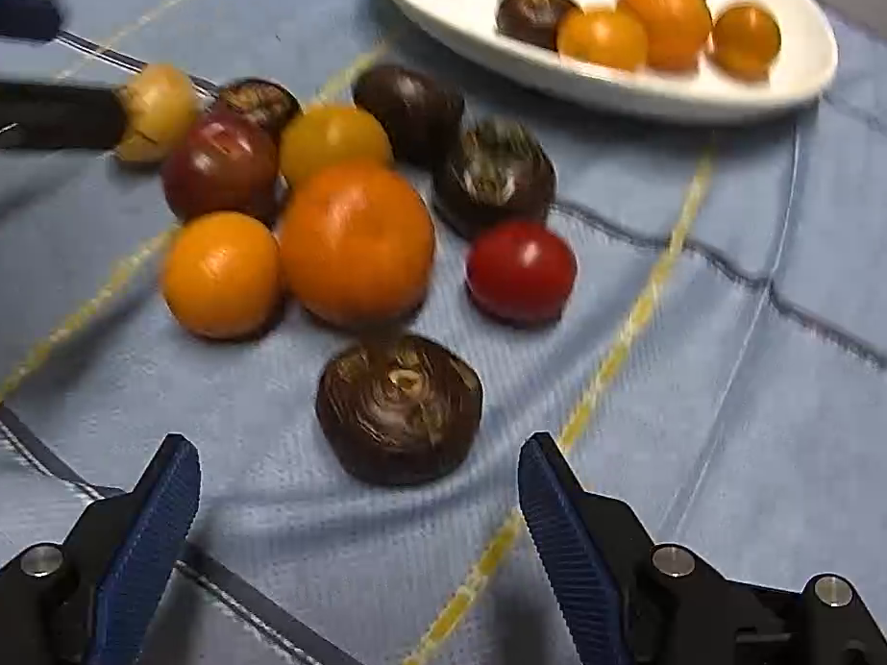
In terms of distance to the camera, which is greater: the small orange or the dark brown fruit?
the small orange

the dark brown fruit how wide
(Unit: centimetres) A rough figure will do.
4 centimetres

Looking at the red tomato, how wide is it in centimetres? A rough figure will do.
3 centimetres

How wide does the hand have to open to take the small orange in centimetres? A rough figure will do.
4 centimetres

